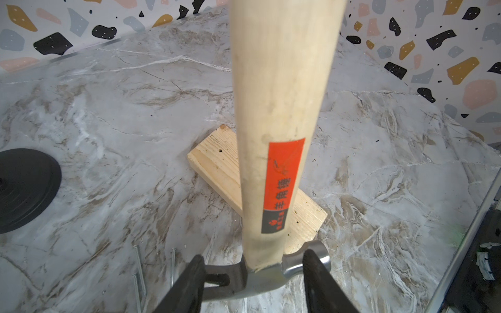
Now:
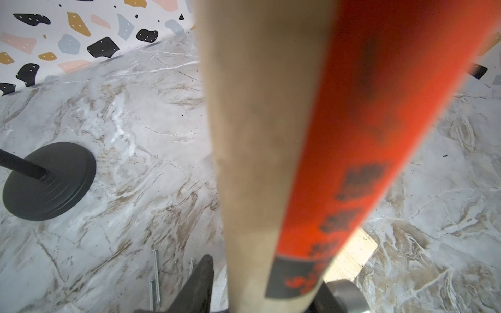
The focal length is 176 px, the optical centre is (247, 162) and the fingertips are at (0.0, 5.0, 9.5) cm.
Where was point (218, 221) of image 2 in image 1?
[195, 212]
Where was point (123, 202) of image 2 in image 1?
[97, 204]
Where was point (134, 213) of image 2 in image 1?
[110, 214]
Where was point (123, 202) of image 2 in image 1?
[96, 205]
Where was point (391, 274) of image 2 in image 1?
[340, 237]
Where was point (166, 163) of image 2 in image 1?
[139, 163]
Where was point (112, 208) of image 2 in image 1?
[85, 212]
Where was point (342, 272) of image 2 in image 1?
[301, 238]
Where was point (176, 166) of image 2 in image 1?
[150, 165]
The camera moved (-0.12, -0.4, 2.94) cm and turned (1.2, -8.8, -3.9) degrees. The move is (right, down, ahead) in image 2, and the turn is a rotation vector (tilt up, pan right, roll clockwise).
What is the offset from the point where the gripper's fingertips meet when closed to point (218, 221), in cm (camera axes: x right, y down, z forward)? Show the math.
Same point in image 1: (195, 212)
Lens distortion: small
Corrected for the turn = (195, 212) rotated by (-1.2, 8.8, 3.9) degrees = (220, 212)
Parallax in y = 212 - 221 = -9 px, too small to triangulate
Estimated depth ≈ 23.7 cm
Right of the camera ≈ -3.9 cm
Down from the camera ≈ 7.4 cm
From the fingertips = (right, down, depth) - fingertips = (-3.9, 7.4, 23.7) - (0.0, 5.0, 9.5) = (-3.9, 2.4, 14.2) cm
Would closing now pinch that exact spot? no
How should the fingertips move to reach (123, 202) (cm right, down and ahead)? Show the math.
Same point in image 1: (96, 205)
Lens distortion: small
Corrected for the turn = (96, 205) rotated by (-1.2, 8.8, 3.9) degrees = (135, 196)
Parallax in x = 135 - 123 = 12 px
Pixels from centre = 135 - 247 = -112 px
Depth = (focal length · move right - pixels from centre · move ahead) / parallax = (176 · (-0.12) - (-112) · 2.94) / 12 = (-21.12 - (-329.28)) / 12 = 308.16 / 12 = 25.7 cm
Right of the camera ≈ -18.1 cm
Down from the camera ≈ 5.4 cm
From the fingertips = (right, down, depth) - fingertips = (-18.1, 5.4, 25.7) - (0.0, 5.0, 9.5) = (-18.1, 0.4, 16.2) cm
Would closing now pinch that exact spot? no
